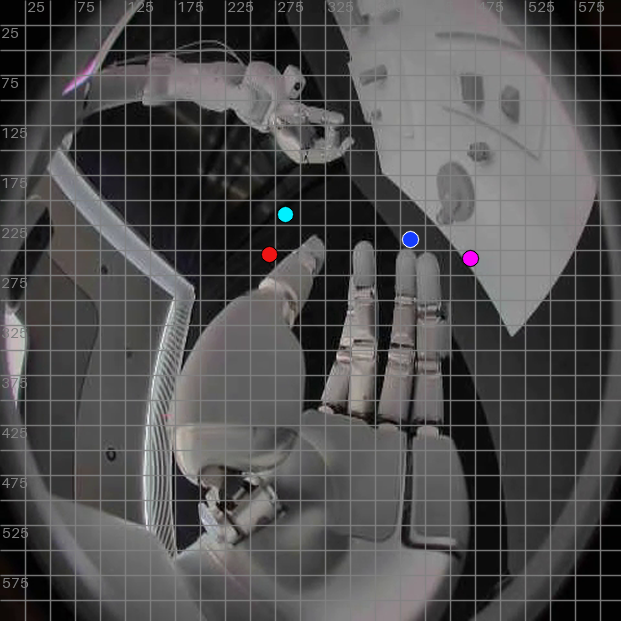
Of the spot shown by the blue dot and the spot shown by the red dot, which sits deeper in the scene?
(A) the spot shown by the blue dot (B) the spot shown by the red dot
B
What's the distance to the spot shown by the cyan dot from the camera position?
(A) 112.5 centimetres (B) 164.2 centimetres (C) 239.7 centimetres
A
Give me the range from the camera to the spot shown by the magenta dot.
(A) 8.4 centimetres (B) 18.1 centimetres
B
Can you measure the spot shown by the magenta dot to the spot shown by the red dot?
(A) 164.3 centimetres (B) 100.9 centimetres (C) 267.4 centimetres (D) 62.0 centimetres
B
